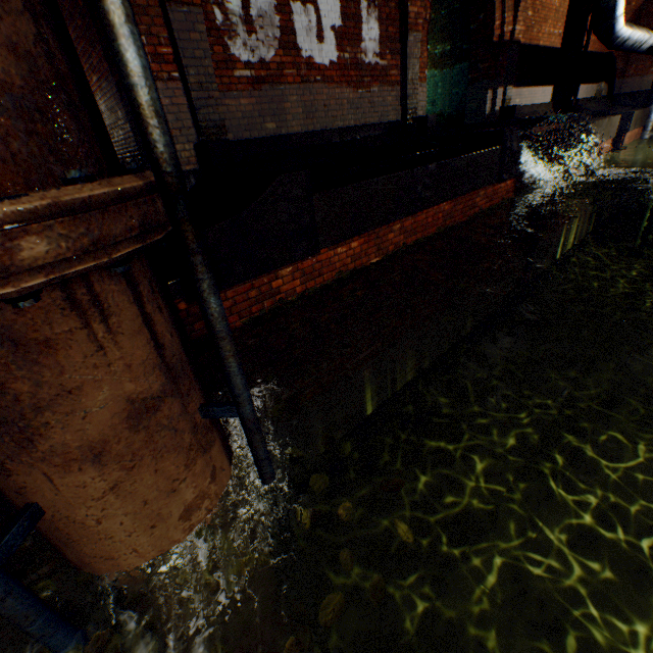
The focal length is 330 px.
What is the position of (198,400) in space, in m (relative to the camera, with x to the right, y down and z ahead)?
(-0.67, 0.39, 1.72)

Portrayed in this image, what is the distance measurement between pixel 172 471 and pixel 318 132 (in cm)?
644

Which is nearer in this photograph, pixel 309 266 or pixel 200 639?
pixel 200 639

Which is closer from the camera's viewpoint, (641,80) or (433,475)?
(433,475)

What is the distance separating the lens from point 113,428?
1322mm

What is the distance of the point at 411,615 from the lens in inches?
173

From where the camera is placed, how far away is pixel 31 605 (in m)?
1.27

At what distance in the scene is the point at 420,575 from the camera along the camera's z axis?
4.75 m

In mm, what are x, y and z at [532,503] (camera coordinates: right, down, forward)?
(3495, 3010, 5551)

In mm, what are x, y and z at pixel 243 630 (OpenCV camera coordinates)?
(-605, 2210, 2377)

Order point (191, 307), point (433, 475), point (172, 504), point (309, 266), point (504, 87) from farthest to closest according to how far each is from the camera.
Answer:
point (504, 87), point (433, 475), point (309, 266), point (191, 307), point (172, 504)

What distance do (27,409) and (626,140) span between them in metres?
20.0

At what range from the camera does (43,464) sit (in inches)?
49.5

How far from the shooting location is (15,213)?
0.87 metres

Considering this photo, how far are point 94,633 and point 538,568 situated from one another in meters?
5.97

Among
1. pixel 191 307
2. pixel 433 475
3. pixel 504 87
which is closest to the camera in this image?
pixel 191 307

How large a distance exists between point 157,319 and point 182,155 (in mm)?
4443

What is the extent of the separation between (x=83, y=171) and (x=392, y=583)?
5.82m

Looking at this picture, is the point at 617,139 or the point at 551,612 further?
the point at 617,139

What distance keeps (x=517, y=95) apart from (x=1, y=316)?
14.6 m

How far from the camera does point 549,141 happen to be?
8.60 m

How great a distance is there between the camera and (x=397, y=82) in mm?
7281

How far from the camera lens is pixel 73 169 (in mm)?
1076
